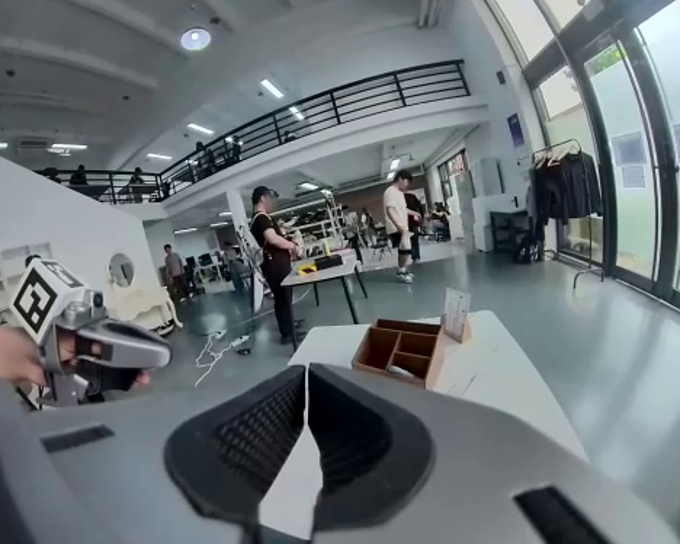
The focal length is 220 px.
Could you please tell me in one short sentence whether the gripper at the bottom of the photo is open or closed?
The gripper's jaws look nearly closed, touching or almost touching at their tips.
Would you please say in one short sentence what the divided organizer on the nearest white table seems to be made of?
It seems to be made of brown wood.
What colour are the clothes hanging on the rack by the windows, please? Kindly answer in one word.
Black
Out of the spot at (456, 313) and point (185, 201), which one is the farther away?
point (185, 201)
